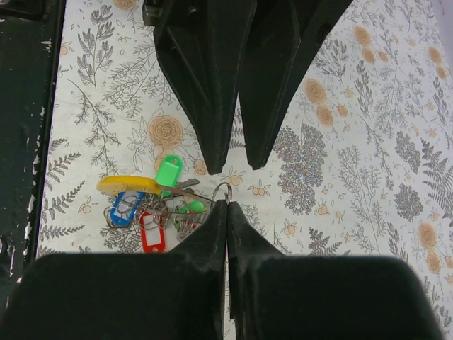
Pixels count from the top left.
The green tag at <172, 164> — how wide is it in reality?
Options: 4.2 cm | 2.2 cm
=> 2.2 cm
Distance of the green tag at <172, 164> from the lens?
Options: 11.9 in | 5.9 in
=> 11.9 in
